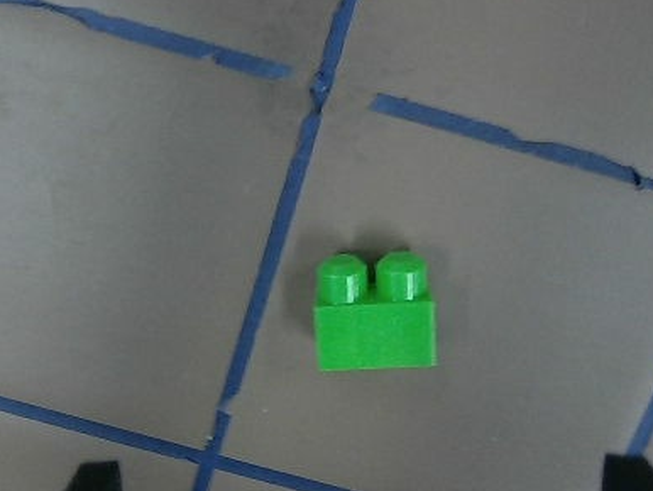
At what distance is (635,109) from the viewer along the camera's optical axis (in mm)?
380

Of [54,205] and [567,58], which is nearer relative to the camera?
[567,58]

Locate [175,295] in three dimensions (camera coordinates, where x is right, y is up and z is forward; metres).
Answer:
(-0.082, -0.027, 0.422)

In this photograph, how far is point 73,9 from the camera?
372 millimetres

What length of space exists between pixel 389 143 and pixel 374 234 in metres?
0.049

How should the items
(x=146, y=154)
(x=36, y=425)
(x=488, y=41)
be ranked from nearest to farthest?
(x=488, y=41) < (x=146, y=154) < (x=36, y=425)

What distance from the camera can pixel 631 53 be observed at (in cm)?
37.1

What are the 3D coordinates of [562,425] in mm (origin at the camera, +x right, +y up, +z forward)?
(130, -99, 442)

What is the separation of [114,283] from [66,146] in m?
0.078

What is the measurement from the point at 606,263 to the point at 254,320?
0.612ft

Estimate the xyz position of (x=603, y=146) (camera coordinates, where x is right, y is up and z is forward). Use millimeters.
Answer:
(137, 49, 387)

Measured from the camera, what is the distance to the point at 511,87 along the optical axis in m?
0.379

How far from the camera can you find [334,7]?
0.368m

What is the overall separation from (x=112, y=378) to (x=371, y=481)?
15.8 centimetres

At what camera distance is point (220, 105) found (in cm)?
38.6

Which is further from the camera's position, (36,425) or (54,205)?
(36,425)

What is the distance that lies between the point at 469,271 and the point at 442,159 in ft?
0.204

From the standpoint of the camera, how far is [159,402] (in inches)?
17.53

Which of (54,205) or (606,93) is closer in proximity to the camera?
(606,93)

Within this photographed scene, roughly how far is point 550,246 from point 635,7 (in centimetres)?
12.3

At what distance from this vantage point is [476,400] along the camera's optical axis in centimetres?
43.8

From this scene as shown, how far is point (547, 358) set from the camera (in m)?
0.428

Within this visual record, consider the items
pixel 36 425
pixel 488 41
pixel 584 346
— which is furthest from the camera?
pixel 36 425
